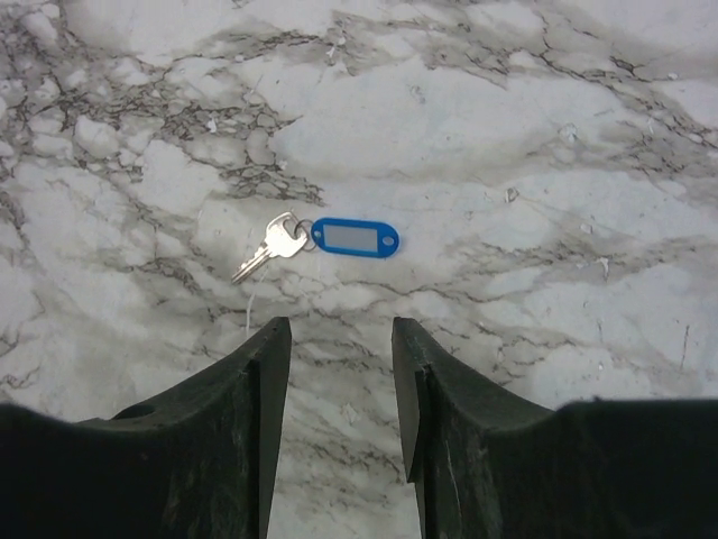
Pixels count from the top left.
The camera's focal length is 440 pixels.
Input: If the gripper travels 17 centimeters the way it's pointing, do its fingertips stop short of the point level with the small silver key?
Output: no
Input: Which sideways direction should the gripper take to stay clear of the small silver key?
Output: right
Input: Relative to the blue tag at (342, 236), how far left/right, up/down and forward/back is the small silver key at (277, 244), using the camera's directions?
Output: left by 3.8 centimeters / down by 0.3 centimeters / forward by 1.3 centimeters
